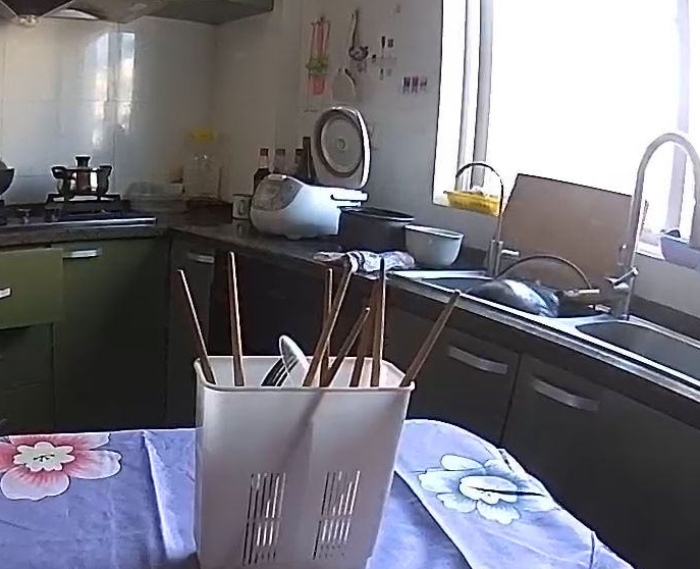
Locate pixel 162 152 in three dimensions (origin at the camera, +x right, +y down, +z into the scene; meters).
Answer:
(-0.747, -0.570, 2.504)

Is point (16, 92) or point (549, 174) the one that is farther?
point (16, 92)

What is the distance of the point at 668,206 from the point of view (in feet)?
4.732

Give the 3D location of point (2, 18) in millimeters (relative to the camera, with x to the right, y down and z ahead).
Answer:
(-1190, -1073, 1949)

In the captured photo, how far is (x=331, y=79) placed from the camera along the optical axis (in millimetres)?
2183

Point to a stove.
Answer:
(16, 210)

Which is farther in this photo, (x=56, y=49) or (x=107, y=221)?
(x=56, y=49)

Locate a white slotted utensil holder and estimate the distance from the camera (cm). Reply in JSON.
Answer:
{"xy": [302, 470], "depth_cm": 40.6}

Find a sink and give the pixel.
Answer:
(668, 363)

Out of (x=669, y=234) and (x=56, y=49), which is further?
(x=56, y=49)

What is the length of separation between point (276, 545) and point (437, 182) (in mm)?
1609

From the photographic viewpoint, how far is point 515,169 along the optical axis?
1.842 m

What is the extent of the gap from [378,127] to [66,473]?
1717 millimetres

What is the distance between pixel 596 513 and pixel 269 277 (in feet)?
3.166

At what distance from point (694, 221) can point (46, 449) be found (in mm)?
1154

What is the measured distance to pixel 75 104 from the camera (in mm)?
2214

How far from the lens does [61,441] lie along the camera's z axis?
1.949 ft

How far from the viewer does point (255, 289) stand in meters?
1.622

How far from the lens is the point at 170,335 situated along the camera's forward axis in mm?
2007

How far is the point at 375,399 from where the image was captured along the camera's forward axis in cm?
41.1

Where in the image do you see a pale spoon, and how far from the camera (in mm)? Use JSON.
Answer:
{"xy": [291, 358], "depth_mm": 429}
